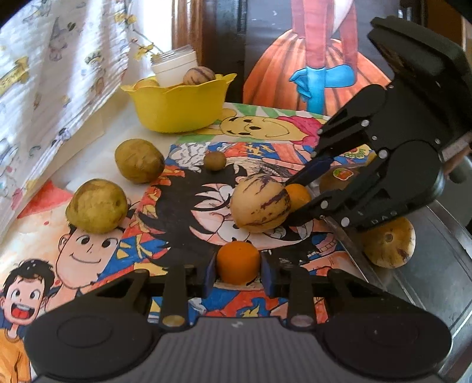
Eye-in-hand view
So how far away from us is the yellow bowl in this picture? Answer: 319 millimeters.
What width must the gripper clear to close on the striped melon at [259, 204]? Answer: 50 millimeters.
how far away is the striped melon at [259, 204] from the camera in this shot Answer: 171 millimeters.
